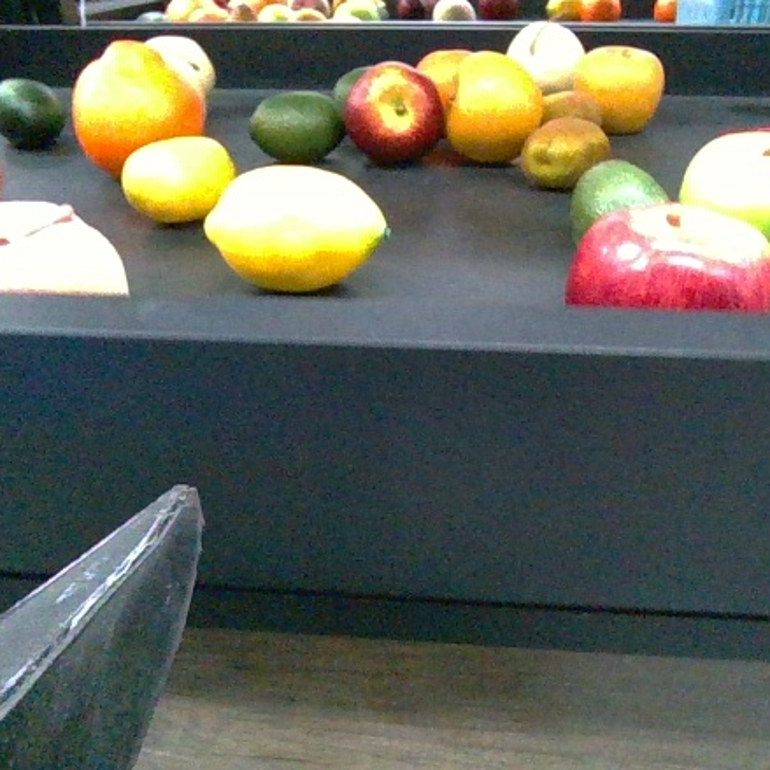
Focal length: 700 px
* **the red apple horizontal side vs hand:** right
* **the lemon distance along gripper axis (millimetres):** 252
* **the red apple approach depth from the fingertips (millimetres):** 166
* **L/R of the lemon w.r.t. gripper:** left
